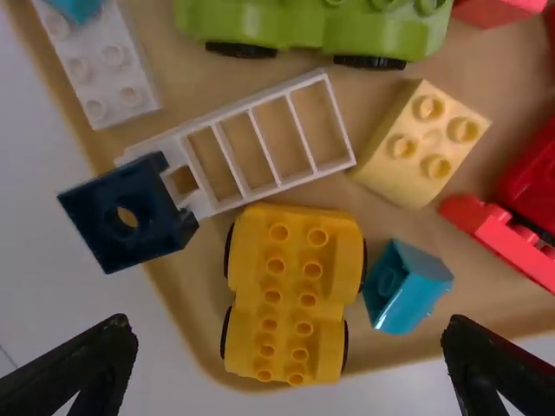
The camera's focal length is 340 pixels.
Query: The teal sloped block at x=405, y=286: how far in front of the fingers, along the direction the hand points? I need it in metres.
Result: 0.047 m
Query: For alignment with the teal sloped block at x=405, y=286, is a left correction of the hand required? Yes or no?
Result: no
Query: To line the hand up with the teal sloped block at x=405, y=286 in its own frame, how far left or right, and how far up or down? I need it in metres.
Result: 0.052 m right; 0.021 m down
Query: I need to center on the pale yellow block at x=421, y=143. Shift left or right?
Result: right
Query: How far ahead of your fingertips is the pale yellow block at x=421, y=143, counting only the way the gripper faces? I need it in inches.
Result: 2.3 in
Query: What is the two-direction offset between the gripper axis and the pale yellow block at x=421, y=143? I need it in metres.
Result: 0.052 m right; 0.039 m up
